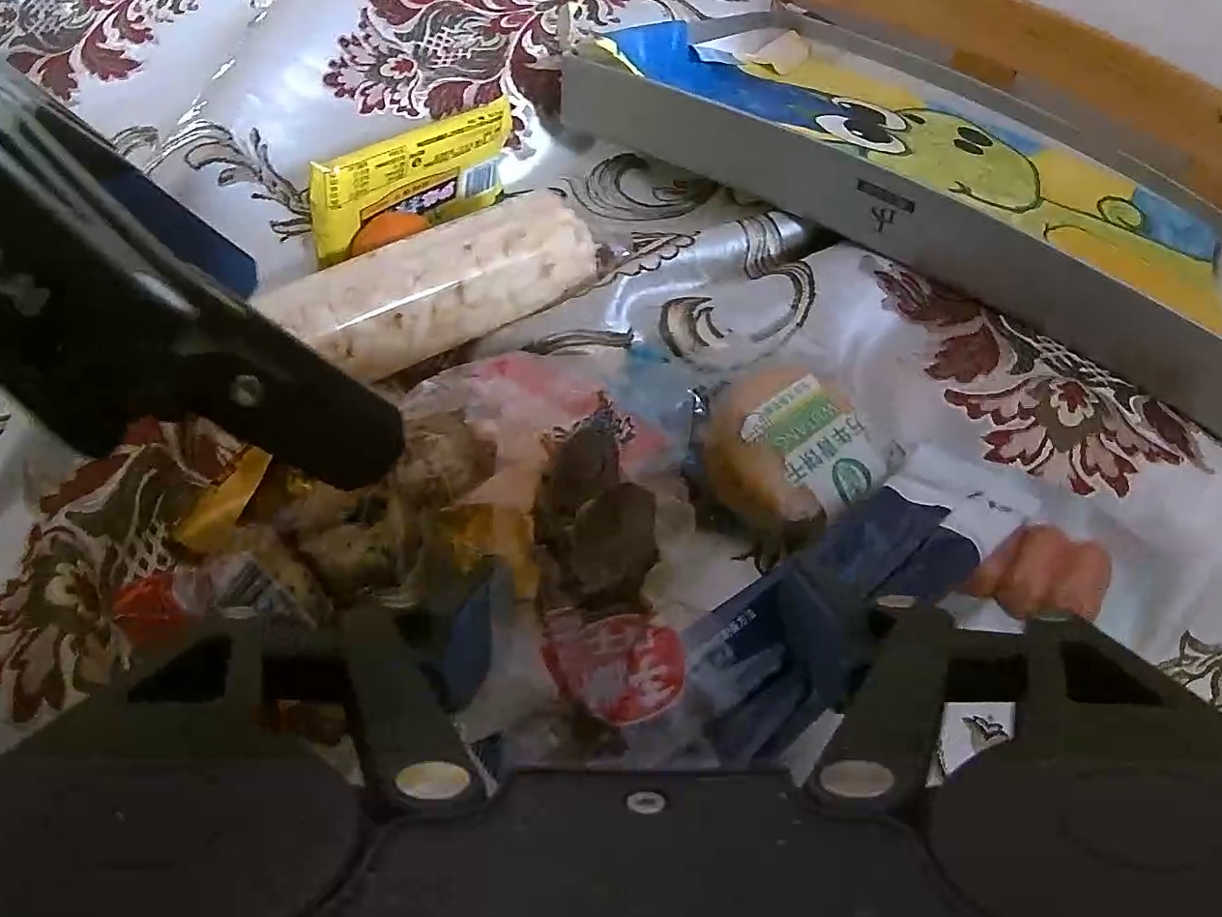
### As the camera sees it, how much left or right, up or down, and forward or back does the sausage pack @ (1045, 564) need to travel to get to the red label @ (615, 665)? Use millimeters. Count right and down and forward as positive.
(-121, 4, -49)

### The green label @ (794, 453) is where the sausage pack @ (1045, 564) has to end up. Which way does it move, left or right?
left

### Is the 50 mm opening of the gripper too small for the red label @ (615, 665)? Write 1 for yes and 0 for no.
0

